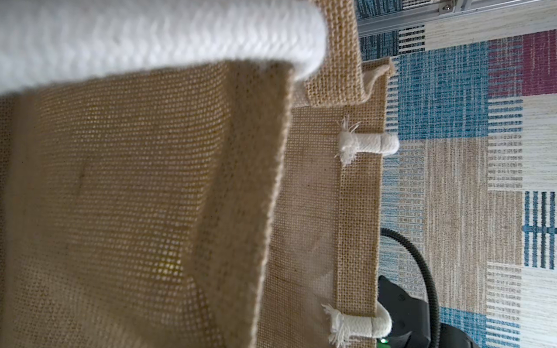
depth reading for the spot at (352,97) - 6 in
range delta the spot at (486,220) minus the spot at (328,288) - 20 in
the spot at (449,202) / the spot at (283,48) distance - 33 in
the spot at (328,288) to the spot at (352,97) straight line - 6 in
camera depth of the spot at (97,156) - 5 in
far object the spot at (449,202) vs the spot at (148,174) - the spot at (449,202)
